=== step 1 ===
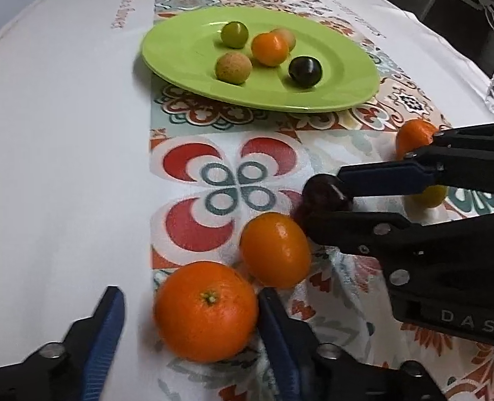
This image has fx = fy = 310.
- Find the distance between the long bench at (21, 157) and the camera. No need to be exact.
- The camera is 170 mm from the long bench at (21, 157).
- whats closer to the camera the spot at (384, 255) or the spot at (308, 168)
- The spot at (384, 255) is nearer.
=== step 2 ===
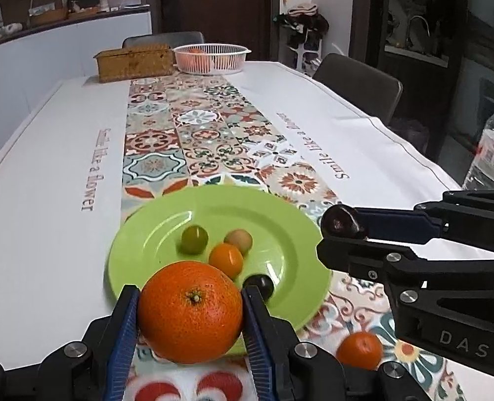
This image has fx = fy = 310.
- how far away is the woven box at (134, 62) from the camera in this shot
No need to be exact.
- 873 mm.
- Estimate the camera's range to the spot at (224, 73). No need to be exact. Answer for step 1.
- I'd estimate 215 mm.
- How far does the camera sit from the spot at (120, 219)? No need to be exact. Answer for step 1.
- I'd say 151 mm.
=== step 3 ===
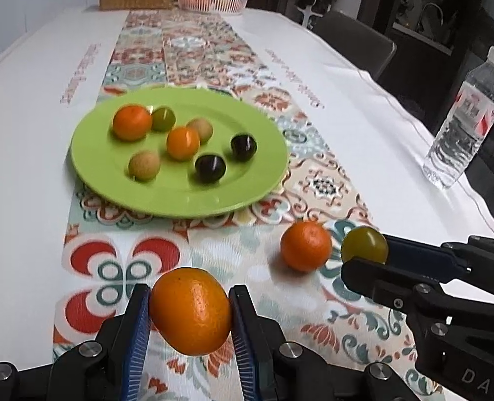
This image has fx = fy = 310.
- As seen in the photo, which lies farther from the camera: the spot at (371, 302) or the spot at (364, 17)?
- The spot at (364, 17).
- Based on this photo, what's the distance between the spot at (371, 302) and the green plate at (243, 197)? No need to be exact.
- About 140 mm apart.
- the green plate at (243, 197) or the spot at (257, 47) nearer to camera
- The green plate at (243, 197) is in front.
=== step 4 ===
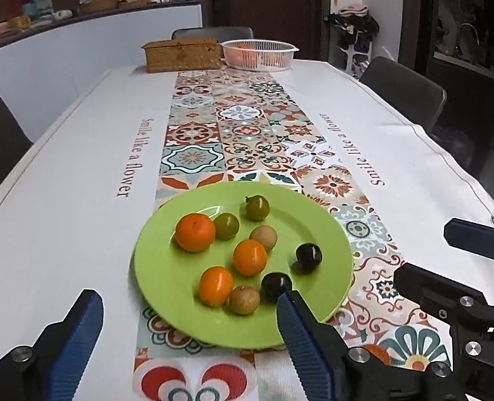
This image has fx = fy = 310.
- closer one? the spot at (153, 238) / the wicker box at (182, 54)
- The spot at (153, 238) is nearer the lens.
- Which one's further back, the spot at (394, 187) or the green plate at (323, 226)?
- The spot at (394, 187) is further away.
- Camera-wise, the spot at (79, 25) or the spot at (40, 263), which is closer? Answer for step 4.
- The spot at (40, 263) is closest.
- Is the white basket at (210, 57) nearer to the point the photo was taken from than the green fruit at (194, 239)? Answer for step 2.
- No.
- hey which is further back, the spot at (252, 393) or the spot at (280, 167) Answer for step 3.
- That's the spot at (280, 167).
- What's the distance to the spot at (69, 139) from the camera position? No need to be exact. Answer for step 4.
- Approximately 537 mm.
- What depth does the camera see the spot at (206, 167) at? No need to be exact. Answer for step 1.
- About 179 mm.
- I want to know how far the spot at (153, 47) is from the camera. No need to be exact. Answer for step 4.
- Looks like 888 mm.
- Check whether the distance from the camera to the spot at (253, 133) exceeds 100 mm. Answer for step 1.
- Yes.
